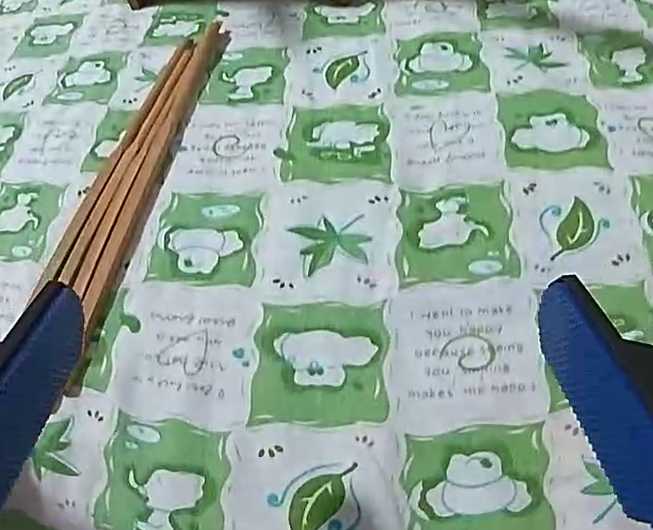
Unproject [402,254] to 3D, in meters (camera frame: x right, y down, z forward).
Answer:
(0.027, -0.003, 0.205)

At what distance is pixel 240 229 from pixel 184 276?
2.8 centimetres

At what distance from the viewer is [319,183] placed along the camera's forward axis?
0.227 metres

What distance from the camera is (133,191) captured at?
23.0 cm

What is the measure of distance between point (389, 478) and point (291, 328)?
60 mm

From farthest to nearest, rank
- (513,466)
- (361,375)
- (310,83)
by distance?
(310,83), (361,375), (513,466)

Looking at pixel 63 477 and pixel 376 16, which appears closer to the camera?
pixel 63 477

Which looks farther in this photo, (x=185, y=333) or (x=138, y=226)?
(x=138, y=226)

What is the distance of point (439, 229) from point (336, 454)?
0.288ft

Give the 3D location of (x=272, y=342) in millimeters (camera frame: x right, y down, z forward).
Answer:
(-18, 26, 193)

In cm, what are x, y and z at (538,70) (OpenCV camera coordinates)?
(9.9, -8.5, 24.4)

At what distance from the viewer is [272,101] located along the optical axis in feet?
0.838

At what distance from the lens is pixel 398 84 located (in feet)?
0.824

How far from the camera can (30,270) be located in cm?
21.9

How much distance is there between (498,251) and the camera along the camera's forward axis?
20.0cm

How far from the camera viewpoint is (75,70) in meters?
0.288

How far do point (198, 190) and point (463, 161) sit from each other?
0.107 m

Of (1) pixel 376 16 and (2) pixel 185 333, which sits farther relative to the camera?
(1) pixel 376 16

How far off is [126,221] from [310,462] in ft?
0.388

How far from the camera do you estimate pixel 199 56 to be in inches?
10.70

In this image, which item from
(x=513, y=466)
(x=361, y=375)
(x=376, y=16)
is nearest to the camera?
(x=513, y=466)

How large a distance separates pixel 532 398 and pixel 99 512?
0.137m

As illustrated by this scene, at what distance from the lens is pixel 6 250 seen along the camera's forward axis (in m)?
0.225
